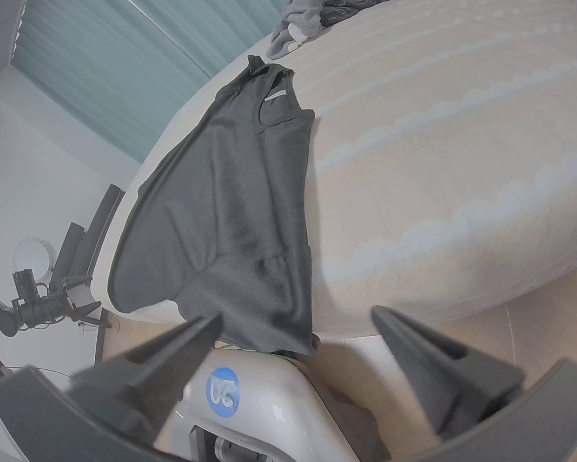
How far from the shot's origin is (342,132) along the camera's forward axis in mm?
141

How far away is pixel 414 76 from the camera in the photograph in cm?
11.9

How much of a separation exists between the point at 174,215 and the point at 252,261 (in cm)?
19.6

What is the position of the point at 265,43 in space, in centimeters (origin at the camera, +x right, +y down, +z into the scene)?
(-10.9, -82.4, 62.2)

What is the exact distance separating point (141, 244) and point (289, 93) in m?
0.362

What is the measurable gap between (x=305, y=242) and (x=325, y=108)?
138 mm

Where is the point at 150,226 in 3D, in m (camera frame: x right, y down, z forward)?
(-0.260, -0.003, 0.317)

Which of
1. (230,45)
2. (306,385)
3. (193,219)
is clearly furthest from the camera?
(230,45)

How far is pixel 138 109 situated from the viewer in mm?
1463

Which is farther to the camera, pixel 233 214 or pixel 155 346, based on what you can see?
pixel 233 214

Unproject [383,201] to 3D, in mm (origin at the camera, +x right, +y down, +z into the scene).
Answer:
(55, -17, 103)

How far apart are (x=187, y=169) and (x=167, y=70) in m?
1.781

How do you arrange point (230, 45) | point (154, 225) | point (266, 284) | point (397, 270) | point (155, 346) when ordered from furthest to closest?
1. point (230, 45)
2. point (154, 225)
3. point (266, 284)
4. point (397, 270)
5. point (155, 346)

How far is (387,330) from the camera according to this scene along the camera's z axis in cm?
8.1

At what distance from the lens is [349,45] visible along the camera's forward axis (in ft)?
0.667

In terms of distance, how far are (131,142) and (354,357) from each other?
2.882m

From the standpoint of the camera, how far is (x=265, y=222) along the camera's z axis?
0.460 feet

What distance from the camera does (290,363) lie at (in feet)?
0.969

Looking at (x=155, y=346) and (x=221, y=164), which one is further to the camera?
(x=221, y=164)

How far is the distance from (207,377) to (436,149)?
0.486 metres

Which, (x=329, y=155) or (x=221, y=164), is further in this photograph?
(x=221, y=164)

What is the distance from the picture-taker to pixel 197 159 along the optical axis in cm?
30.4

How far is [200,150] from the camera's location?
12.43 inches
